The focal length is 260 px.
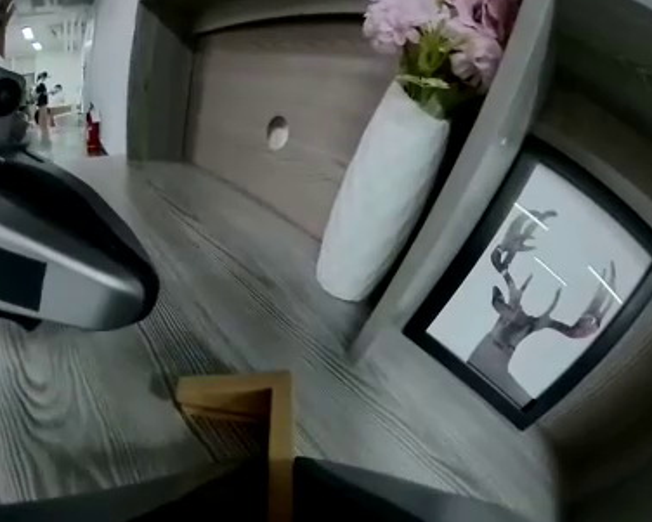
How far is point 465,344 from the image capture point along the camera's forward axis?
22.2 cm

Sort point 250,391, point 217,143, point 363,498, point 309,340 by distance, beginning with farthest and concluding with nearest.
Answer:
point 217,143 > point 309,340 > point 250,391 > point 363,498

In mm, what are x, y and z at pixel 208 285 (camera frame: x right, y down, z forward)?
(-101, 18, 214)

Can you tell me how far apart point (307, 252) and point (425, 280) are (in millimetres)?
165

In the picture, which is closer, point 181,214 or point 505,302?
point 505,302

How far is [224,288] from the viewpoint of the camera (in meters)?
0.218

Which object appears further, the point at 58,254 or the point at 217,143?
the point at 217,143

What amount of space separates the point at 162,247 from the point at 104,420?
0.190m

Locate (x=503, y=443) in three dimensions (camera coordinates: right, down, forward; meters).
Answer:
(0.162, 0.144, 0.173)

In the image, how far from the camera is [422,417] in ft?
0.561

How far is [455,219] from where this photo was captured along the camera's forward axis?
146 mm

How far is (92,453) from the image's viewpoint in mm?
73

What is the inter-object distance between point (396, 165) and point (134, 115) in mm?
559

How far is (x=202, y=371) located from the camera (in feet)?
0.459

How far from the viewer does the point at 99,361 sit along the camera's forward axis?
0.382 feet

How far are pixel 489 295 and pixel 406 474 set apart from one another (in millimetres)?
158

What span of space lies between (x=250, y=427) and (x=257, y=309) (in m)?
0.103

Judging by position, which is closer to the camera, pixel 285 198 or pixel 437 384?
pixel 437 384

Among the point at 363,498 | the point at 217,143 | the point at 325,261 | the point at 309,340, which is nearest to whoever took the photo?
the point at 363,498

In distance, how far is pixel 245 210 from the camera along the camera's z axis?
387 mm

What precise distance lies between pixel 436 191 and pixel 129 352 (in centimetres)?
26.5

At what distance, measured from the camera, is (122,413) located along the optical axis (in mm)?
97

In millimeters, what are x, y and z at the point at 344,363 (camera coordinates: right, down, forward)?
(16, 77, 190)
